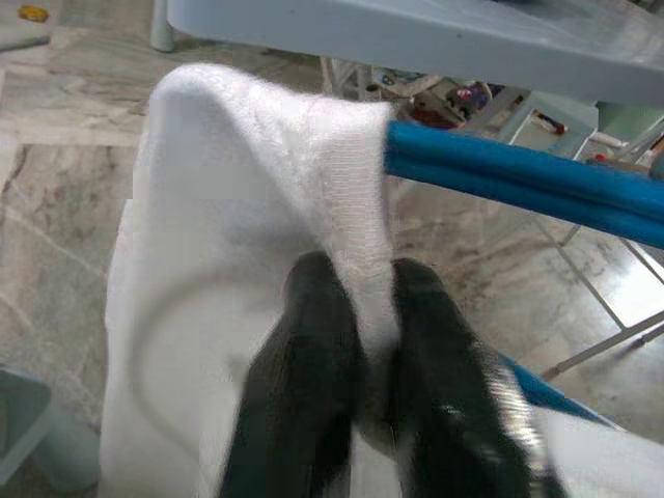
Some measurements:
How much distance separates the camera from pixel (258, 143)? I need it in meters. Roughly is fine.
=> 0.08m.
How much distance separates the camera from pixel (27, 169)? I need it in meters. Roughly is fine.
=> 1.03m.
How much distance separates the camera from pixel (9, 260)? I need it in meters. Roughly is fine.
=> 0.87m.
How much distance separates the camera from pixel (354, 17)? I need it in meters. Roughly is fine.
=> 0.30m.
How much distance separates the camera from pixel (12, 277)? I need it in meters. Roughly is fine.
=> 0.85m.
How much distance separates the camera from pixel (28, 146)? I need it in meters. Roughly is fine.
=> 1.08m.
